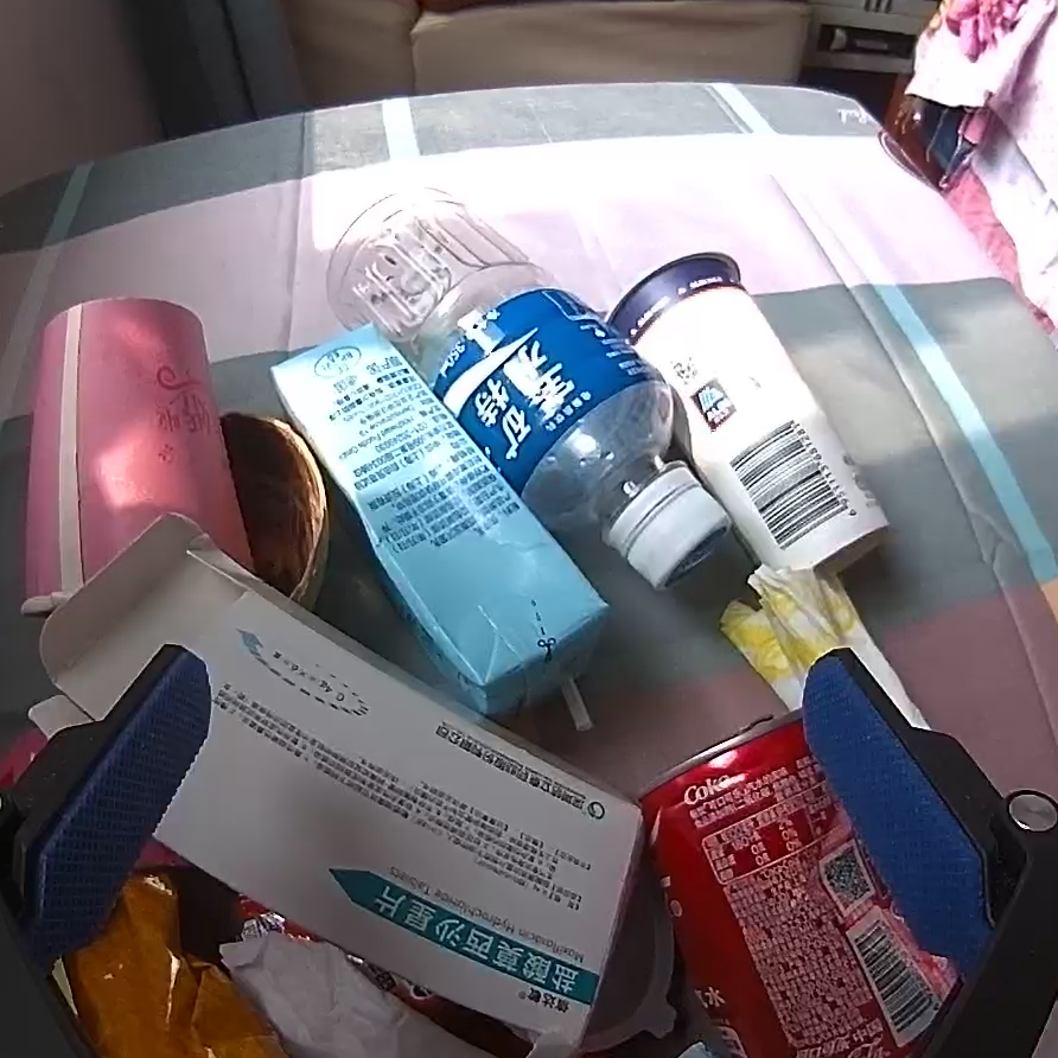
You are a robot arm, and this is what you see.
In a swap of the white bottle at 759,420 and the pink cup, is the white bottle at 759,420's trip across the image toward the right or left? left
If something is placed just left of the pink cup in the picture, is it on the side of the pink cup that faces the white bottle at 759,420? no
